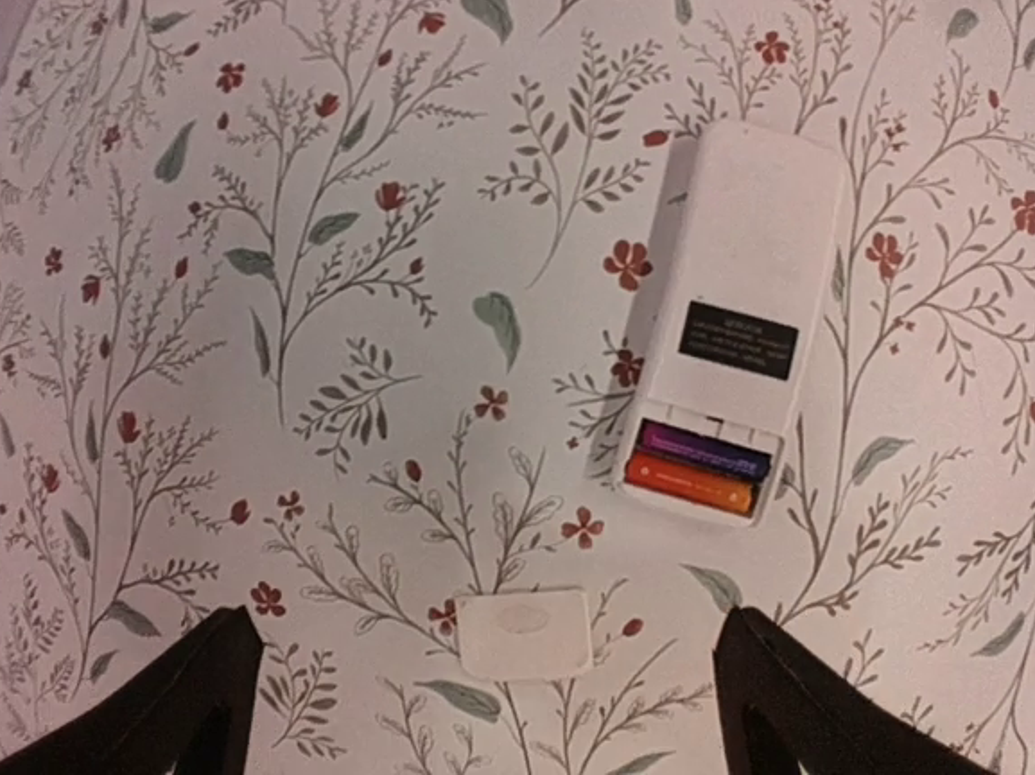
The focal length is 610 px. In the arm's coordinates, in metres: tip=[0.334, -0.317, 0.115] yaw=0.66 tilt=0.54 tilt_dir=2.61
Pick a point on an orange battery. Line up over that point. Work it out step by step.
Orange battery: at (691, 483)
Spot straight below the gripper: (559, 509)
Error right in the picture ~ 0.043 m
Error up in the picture ~ 0.012 m
Picture right, in the arm's axes = (cos(yaw), sin(yaw)) = (cos(0.66), sin(0.66)) = (0.790, 0.613)
Picture up, in the arm's axes = (-sin(yaw), cos(yaw)) = (-0.613, 0.790)
Move = error right * picture right + error up * picture up = 0.043 * (0.790, 0.613) + 0.012 * (-0.613, 0.790) = (0.027, 0.036) m
New position = tip + move = (0.334, -0.317) + (0.027, 0.036) = (0.361, -0.281) m
Distance to move = sqrt(0.027**2 + 0.036**2) = 0.045 m
Lined up to begin with (within 0.02 m)? 0.045 >= 0.02, so no
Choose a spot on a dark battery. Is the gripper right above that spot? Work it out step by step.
Dark battery: at (704, 449)
Spot straight below the gripper: (559, 509)
Error right in the picture ~ 0.047 m
Error up in the picture ~ 0.023 m
Picture right, in the arm's axes = (cos(yaw), sin(yaw)) = (cos(0.66), sin(0.66)) = (0.790, 0.613)
Picture up, in the arm's axes = (-sin(yaw), cos(yaw)) = (-0.613, 0.790)
Move = error right * picture right + error up * picture up = 0.047 * (0.790, 0.613) + 0.023 * (-0.613, 0.790) = (0.023, 0.047) m
New position = tip + move = (0.334, -0.317) + (0.023, 0.047) = (0.357, -0.270) m
Distance to move = sqrt(0.023**2 + 0.047**2) = 0.052 m
Lined up (within 0.02 m)? 0.052 >= 0.02, so no
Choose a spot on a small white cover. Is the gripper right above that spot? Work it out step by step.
Small white cover: at (526, 634)
Spot straight below the gripper: (559, 509)
Error right in the picture ~ -0.011 m
Error up in the picture ~ -0.047 m
Picture right, in the arm's axes = (cos(yaw), sin(yaw)) = (cos(0.66), sin(0.66)) = (0.790, 0.613)
Picture up, in the arm's axes = (-sin(yaw), cos(yaw)) = (-0.613, 0.790)
Move = error right * picture right + error up * picture up = -0.011 * (0.790, 0.613) + (-0.047) * (-0.613, 0.790) = (0.020, -0.044) m
New position = tip + move = (0.334, -0.317) + (0.020, -0.044) = (0.354, -0.361) m
Distance to move = sqrt(0.020**2 + (-0.044)**2) = 0.048 m
Lined up (within 0.02 m)? 0.048 >= 0.02, so no
